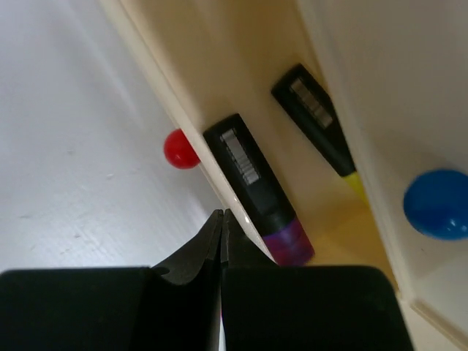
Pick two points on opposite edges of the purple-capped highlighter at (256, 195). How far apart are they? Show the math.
Real size ≈ 2.3 cm
Edges: (242, 204), (278, 183)
Apparent size = √((278 - 242)² + (204 - 183)²) = 42 px
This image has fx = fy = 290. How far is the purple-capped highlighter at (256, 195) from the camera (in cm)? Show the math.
Distance from the camera = focal length × real size / apparent size = 290 × 2.3 / 42 = 15.9 cm
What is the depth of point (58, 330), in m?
0.030
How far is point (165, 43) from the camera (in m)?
0.155
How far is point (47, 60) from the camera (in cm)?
14.5
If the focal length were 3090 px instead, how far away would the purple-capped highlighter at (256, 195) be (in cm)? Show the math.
Distance from the camera = focal length × real size / apparent size = 3090 × 2.3 / 42 = 169.2 cm
